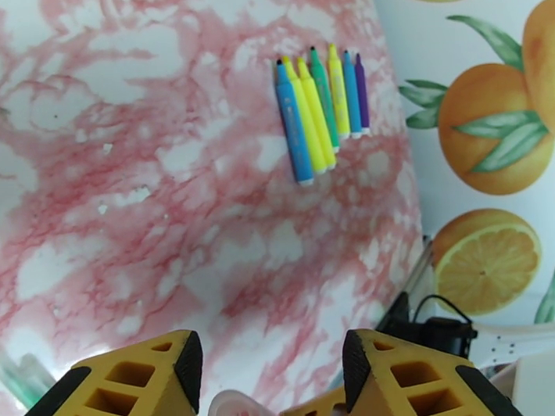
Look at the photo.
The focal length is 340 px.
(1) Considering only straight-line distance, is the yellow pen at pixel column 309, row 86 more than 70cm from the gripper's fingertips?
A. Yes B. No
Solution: B.
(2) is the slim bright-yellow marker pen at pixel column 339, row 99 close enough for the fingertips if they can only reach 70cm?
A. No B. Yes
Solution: B.
